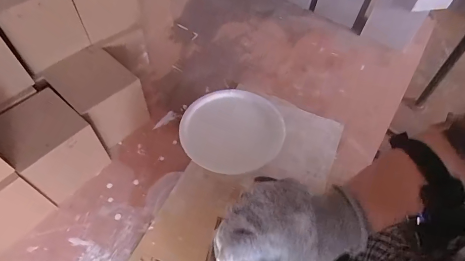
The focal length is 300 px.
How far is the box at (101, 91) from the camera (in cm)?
54.0
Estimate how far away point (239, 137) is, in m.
0.509
